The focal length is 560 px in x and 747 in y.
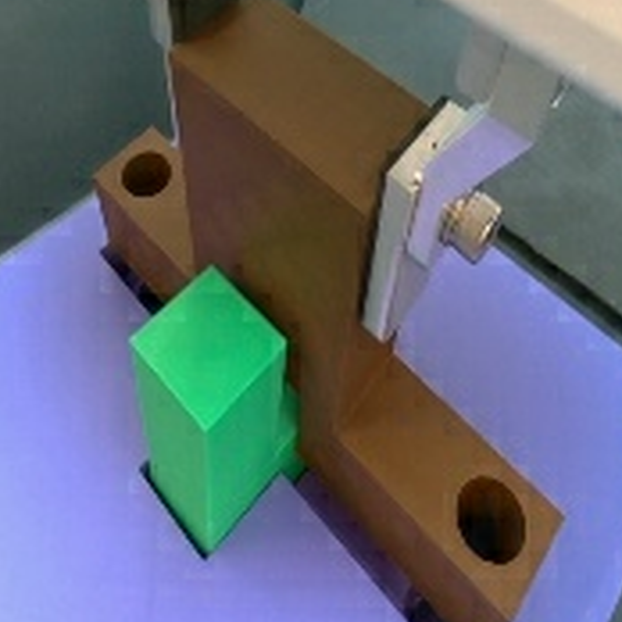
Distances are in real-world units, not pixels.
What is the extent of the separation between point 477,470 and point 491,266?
0.106 meters

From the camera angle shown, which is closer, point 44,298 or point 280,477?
point 280,477

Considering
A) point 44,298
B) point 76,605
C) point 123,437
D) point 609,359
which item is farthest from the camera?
point 609,359

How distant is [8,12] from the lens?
0.870 feet

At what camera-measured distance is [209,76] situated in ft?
0.422

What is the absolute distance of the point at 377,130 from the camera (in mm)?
124

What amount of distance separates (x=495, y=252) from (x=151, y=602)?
18.3 centimetres

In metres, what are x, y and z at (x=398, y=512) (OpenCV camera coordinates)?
(0.025, 0.043, 0.161)

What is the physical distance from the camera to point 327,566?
17.5cm

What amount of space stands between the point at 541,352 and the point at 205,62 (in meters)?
0.165

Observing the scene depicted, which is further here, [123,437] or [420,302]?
[420,302]

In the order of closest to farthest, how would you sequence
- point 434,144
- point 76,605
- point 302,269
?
point 434,144, point 302,269, point 76,605

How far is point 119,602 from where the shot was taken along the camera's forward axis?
0.160m

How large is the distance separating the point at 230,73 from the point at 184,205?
0.265 feet

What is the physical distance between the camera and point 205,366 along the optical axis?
0.141 meters

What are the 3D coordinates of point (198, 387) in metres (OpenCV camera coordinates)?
(-0.028, 0.014, 0.138)

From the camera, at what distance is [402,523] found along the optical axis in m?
0.163

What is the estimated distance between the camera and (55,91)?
29.4 cm

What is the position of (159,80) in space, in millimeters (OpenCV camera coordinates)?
(-95, -108, 342)

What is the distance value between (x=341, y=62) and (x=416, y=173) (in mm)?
38

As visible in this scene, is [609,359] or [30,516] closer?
[30,516]

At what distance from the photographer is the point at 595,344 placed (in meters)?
0.238

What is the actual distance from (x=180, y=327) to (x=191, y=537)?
61 millimetres
